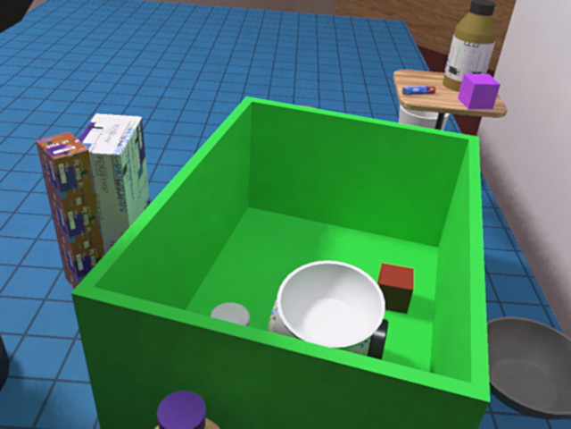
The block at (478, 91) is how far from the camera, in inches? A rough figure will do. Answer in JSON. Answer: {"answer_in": 27}
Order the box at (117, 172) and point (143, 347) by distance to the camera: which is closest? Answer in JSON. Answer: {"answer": "point (143, 347)"}
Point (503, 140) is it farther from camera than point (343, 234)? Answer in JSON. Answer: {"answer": true}
